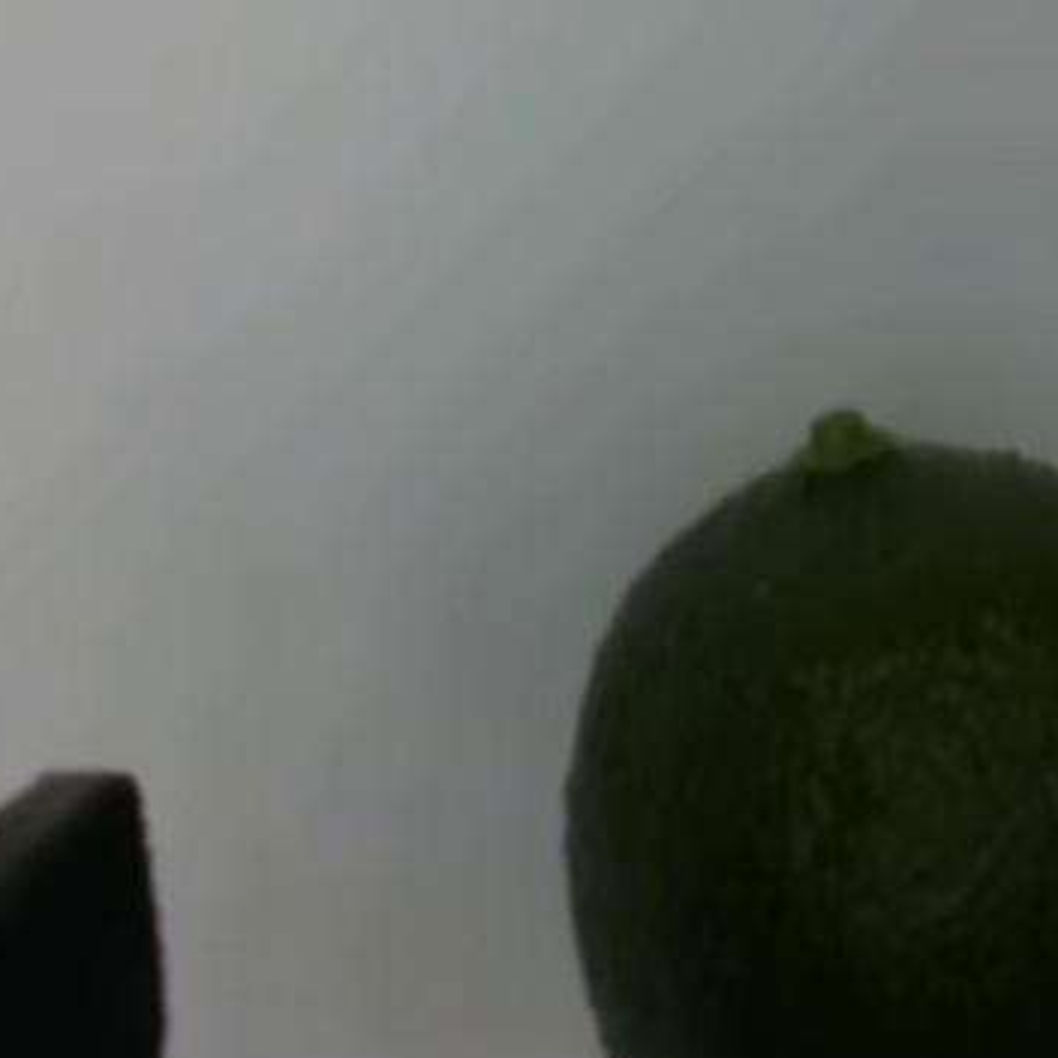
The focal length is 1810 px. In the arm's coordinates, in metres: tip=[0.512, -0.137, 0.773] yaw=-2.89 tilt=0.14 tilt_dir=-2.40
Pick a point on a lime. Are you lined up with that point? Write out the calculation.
Lime: pixel (972, 776)
Going straight down, the gripper lands at: (799, 860)
Offset right in the picture ≈ 0.007 m
Offset up in the picture ≈ 0.014 m
Picture right, in the arm's axes = (cos(yaw), sin(yaw)) = (cos(-2.89), sin(-2.89)) = (-0.969, -0.249)
Picture up, in the arm's axes = (-sin(yaw), cos(yaw)) = (0.249, -0.969)
Move = offset right × picture right + offset up × picture up = 0.007 × (-0.969, -0.249) + 0.014 × (0.249, -0.969) = (-0.003, -0.015) m
New position = tip + move = (0.512, -0.137) + (-0.003, -0.015) = (0.509, -0.152) m
Length of the move = √((-0.003)² + (-0.015)²) = 0.015 m
Lined up (within 0.02 m)? 0.015 < 0.02, so yes
